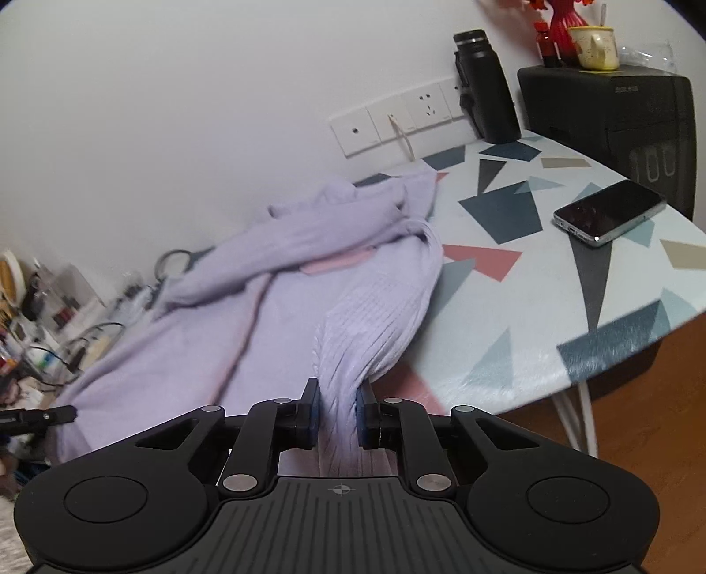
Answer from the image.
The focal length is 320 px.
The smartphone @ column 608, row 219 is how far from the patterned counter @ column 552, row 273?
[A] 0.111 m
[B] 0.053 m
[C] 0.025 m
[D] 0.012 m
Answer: A
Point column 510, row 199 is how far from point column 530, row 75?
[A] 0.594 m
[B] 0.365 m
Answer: B
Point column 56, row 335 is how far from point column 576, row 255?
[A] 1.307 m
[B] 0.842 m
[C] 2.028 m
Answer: A
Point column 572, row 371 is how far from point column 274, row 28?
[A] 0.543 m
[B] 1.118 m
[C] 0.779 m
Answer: C
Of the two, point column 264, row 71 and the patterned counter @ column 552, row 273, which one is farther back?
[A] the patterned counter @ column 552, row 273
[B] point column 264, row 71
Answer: B
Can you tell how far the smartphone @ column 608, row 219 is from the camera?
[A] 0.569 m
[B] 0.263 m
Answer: B
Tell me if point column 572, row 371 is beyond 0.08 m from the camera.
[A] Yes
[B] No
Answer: A
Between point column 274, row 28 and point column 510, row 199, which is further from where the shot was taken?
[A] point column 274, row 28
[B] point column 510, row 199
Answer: A
